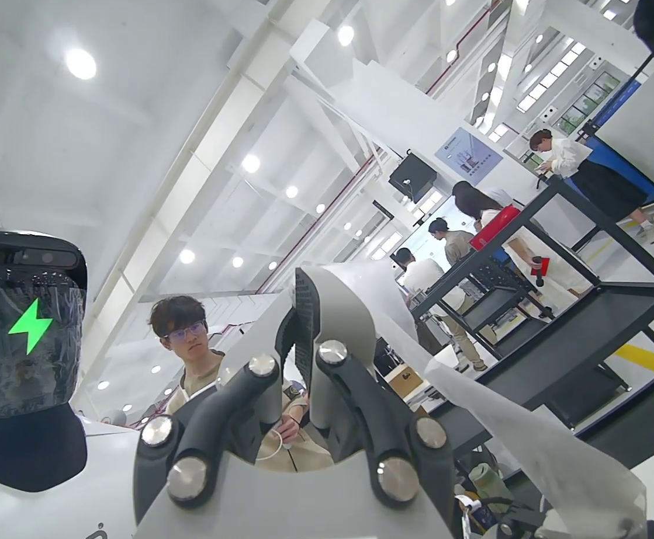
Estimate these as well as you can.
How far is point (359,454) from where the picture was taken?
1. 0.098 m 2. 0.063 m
2
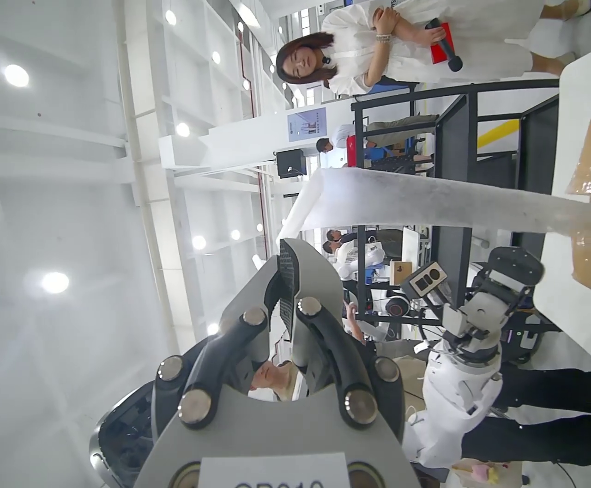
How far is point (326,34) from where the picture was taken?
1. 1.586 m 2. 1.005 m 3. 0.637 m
2
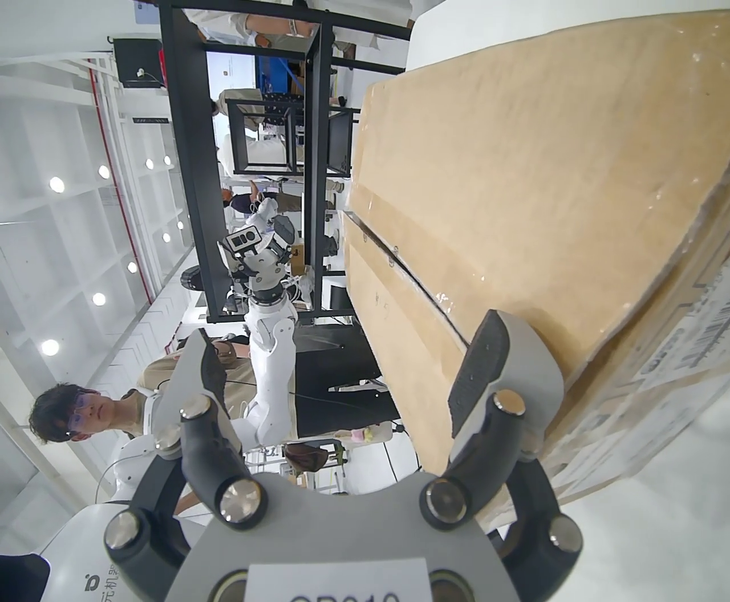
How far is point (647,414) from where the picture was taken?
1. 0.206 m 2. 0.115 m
2
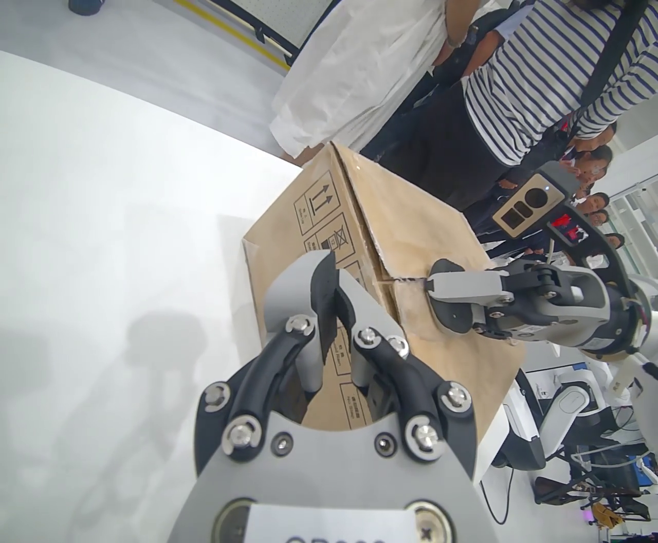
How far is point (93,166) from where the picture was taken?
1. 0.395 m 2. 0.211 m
2
